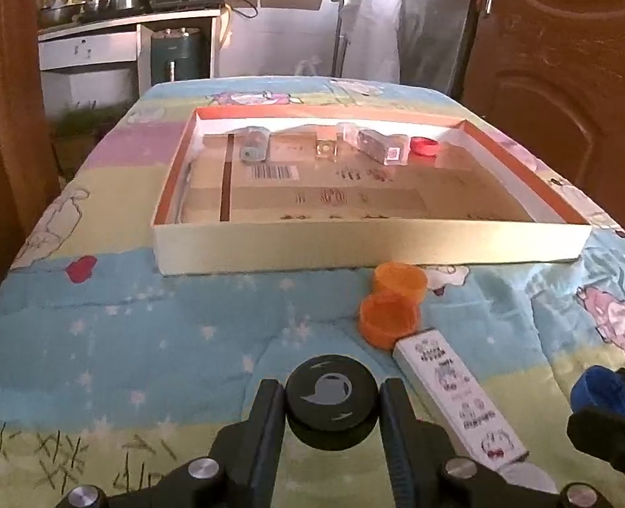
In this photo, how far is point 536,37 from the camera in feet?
2.527

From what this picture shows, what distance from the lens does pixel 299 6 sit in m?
1.868

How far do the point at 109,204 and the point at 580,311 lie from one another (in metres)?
0.340

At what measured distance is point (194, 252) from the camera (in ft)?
0.699

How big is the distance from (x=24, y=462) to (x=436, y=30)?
177.8 cm

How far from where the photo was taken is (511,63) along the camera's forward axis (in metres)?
0.893

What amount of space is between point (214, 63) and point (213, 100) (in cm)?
128.1

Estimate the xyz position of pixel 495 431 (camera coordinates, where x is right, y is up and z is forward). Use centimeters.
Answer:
(7.4, -7.1, 14.1)

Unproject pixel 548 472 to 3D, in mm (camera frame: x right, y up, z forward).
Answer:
(100, -92, 132)

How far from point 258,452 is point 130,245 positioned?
7.65 inches

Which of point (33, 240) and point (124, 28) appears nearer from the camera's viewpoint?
point (33, 240)

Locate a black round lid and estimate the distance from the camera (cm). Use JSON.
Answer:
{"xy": [332, 398], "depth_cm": 11.4}

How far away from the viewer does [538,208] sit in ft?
1.014

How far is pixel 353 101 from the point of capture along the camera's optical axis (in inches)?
21.89

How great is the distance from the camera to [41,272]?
210 millimetres

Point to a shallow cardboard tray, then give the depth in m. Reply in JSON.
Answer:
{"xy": [372, 248], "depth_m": 0.232}

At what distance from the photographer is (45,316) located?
18.3 centimetres

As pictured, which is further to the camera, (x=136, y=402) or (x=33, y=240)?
(x=33, y=240)

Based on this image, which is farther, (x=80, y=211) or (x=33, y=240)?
(x=80, y=211)
